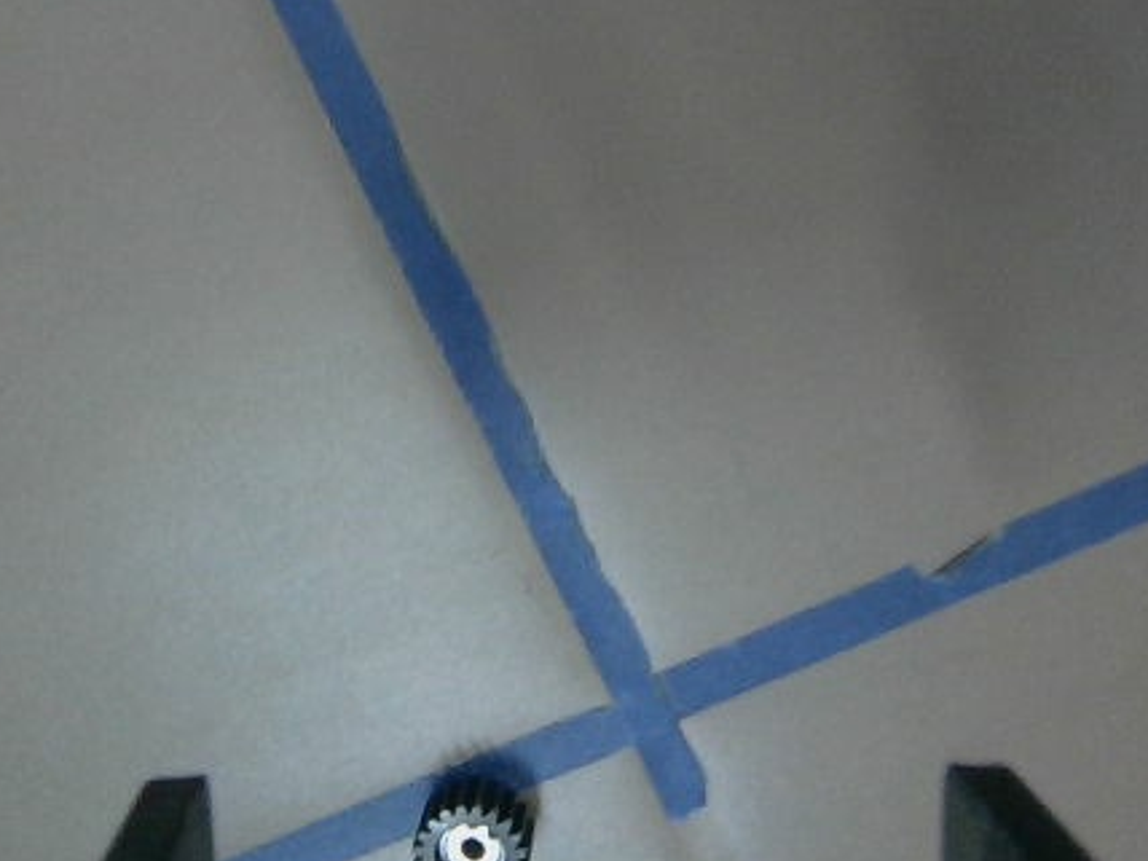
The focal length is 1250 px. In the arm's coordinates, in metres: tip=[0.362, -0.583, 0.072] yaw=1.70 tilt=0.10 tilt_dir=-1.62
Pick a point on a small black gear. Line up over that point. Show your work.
Small black gear: at (476, 830)
Spot straight below the gripper: (583, 641)
Offset right in the picture: about -0.021 m
Offset up in the picture: about -0.036 m
Picture right, in the arm's axes = (cos(yaw), sin(yaw)) = (cos(1.70), sin(1.70)) = (-0.129, 0.992)
Picture up, in the arm's axes = (-sin(yaw), cos(yaw)) = (-0.992, -0.129)
Move = offset right * picture right + offset up * picture up = -0.021 * (-0.129, 0.992) + (-0.036) * (-0.992, -0.129) = (0.038, -0.016) m
Goal = tip + move = (0.362, -0.583) + (0.038, -0.016) = (0.400, -0.599) m
Distance to move = sqrt(0.038^2 + (-0.016)^2) = 0.041 m
Lined up before the move (within 0.02 m)? 0.041 >= 0.02, so no
